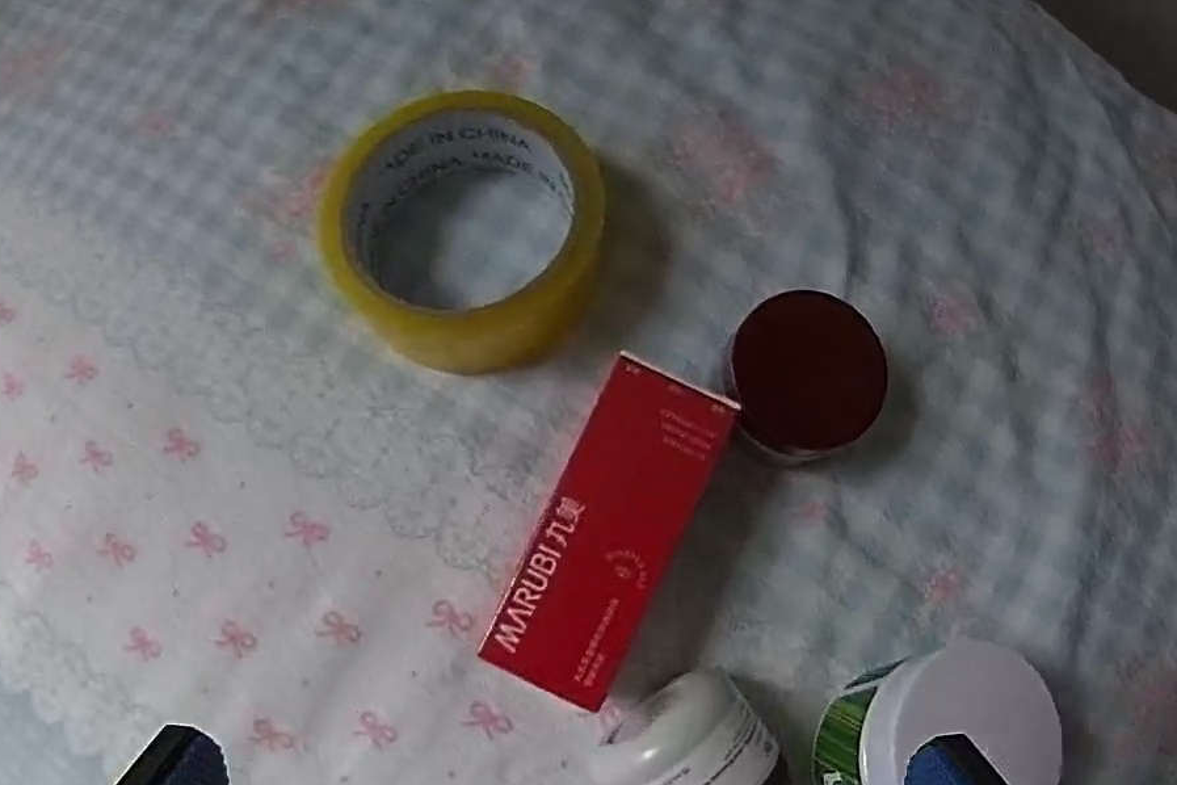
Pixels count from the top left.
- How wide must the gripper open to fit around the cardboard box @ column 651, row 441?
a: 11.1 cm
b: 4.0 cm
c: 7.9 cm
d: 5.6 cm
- b
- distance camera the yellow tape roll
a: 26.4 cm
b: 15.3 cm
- a
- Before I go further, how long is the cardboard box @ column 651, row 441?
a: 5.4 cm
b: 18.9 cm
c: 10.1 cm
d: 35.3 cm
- c
